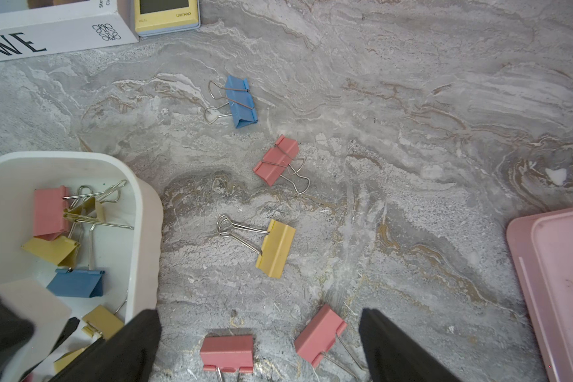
Query: Looking through the camera, which side of the yellow clip seen at (277, 240) does the blue clip seen at (77, 283) not sit on, right or left?
Result: right
Query: Which side of the image is free of the blue clip seen at (77, 283), left or right?
Result: right
Query: If the pink clip seen at (314, 341) switched sides relative to the gripper, would it end up on the camera's right?
Result: no
